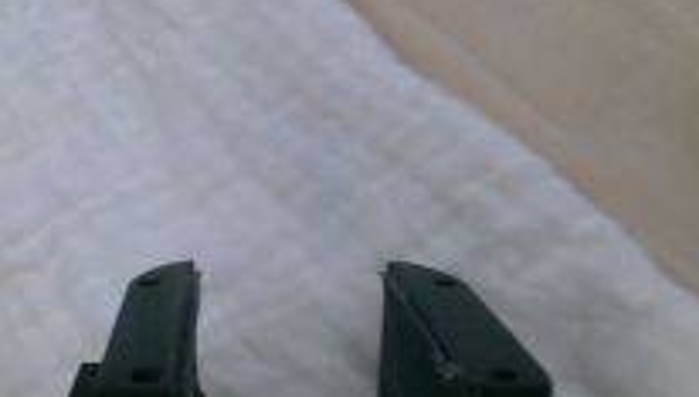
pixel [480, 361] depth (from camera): 7.5 centimetres
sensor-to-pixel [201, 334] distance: 12.2 centimetres
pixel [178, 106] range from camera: 14.6 centimetres
